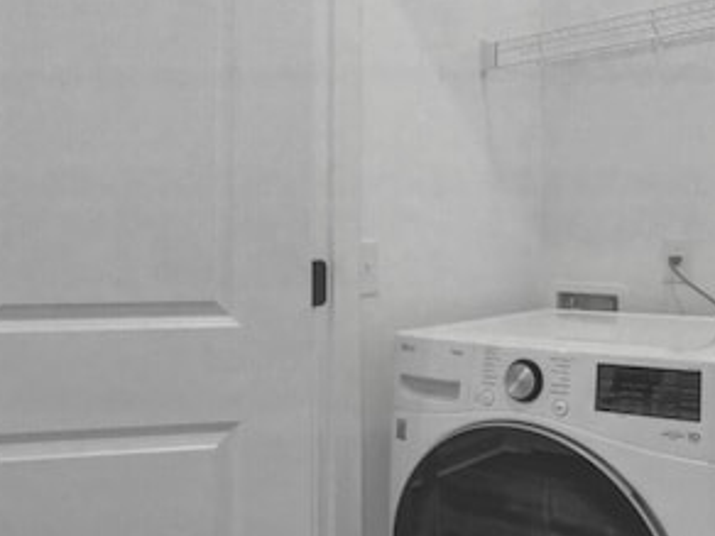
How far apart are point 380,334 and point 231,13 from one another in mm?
735

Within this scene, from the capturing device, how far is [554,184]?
7.15 ft

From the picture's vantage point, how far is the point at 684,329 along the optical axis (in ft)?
5.27

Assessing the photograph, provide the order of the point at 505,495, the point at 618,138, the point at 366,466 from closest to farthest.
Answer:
the point at 505,495 → the point at 366,466 → the point at 618,138

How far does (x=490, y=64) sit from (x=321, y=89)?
728mm

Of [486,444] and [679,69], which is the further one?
[679,69]

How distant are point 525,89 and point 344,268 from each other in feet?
3.05

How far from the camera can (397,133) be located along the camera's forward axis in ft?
5.94

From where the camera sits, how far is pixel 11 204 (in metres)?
1.34

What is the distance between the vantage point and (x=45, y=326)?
1358mm

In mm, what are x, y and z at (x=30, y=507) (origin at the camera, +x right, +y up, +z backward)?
(-541, -399, -1356)

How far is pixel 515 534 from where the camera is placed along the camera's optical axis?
1.35 meters

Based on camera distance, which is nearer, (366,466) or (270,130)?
(270,130)

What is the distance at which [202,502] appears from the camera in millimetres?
1424

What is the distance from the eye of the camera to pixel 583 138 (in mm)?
2118

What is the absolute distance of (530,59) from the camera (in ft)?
6.89

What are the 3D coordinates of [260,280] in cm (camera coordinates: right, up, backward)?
(-17, -2, -144)

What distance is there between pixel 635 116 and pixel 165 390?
1363 mm

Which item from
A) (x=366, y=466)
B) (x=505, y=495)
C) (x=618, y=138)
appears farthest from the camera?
(x=618, y=138)

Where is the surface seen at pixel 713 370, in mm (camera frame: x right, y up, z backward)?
(539, -155, -1178)

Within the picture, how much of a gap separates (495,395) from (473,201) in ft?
2.40

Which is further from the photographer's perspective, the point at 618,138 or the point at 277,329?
the point at 618,138

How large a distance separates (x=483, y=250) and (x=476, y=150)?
10.1 inches
